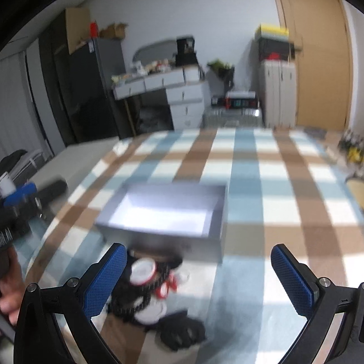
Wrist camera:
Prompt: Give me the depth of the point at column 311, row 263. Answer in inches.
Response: 6.5 in, roughly.

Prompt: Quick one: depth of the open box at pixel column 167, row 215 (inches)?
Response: 11.6 in.

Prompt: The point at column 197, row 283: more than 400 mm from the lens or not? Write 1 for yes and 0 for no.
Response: 0

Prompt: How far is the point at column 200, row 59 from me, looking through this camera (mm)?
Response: Looks like 1551 mm.

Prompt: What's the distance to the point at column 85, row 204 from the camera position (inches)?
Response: Somewhere near 15.1 in.

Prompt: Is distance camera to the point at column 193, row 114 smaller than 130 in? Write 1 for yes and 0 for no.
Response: 1

